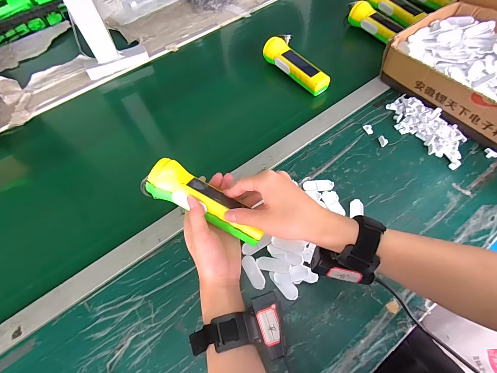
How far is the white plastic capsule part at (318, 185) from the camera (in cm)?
44.6
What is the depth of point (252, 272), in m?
0.38
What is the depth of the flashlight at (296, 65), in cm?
57.3
